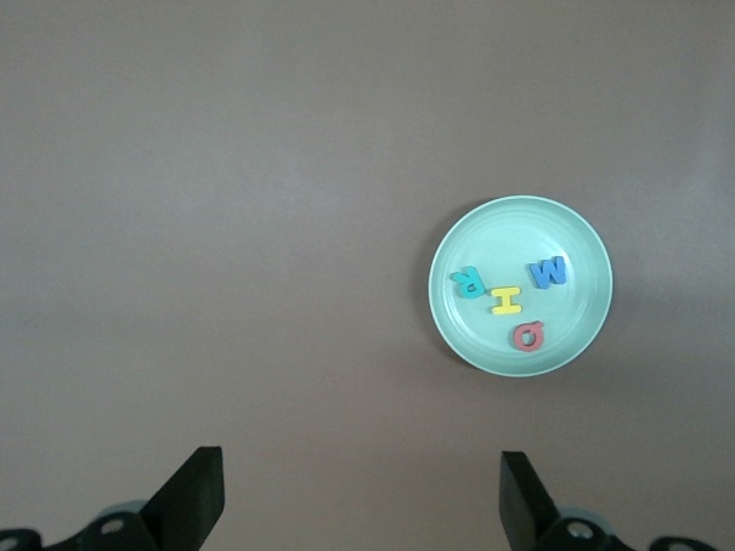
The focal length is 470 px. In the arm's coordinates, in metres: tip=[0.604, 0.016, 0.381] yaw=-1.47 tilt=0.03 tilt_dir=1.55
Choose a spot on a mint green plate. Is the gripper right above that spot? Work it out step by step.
Mint green plate: at (514, 233)
Spot straight below the gripper: (393, 322)
Offset right in the picture ≈ 0.137 m
Offset up in the picture ≈ 0.100 m
Picture right, in the arm's axes = (cos(yaw), sin(yaw)) = (cos(-1.47), sin(-1.47)) = (0.101, -0.995)
Picture up, in the arm's axes = (-sin(yaw), cos(yaw)) = (0.995, 0.101)
Move = offset right × picture right + offset up × picture up = 0.137 × (0.101, -0.995) + 0.100 × (0.995, 0.101) = (0.113, -0.126) m
Goal = tip + move = (0.604, 0.016) + (0.113, -0.126) = (0.717, -0.110) m
Distance to move = √(0.113² + (-0.126)²) = 0.169 m
Lined up (within 0.02 m)? 0.169 ≥ 0.02, so no
